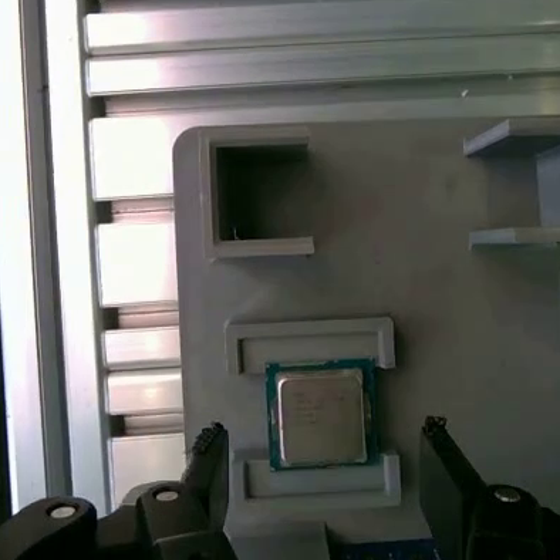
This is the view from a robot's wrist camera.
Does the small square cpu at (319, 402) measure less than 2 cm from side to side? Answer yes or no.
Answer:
No.
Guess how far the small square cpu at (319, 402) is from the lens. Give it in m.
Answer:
Approx. 0.191 m.
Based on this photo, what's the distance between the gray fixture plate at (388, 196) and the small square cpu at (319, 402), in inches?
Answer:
Approx. 3.1 in.
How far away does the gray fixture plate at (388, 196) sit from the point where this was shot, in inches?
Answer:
Approx. 8.2 in.
